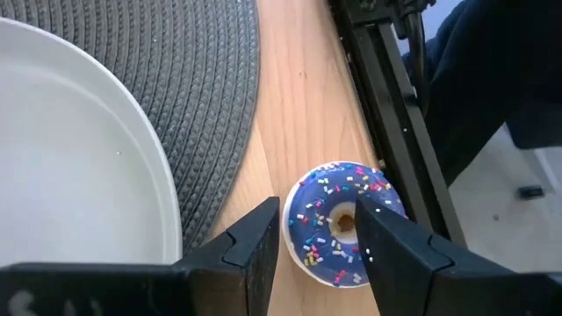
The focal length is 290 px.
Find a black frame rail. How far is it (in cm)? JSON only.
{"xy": [395, 96], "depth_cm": 14.1}
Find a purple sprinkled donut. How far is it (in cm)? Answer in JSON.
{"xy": [328, 230], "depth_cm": 11.6}
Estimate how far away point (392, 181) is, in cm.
13.9
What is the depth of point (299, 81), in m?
0.149
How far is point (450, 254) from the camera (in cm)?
6.3
